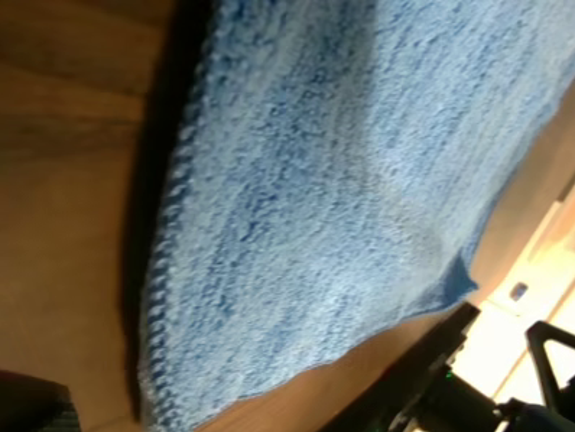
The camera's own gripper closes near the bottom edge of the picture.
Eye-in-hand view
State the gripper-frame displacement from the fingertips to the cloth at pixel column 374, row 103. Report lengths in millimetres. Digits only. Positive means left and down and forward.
[-23, -55, +59]
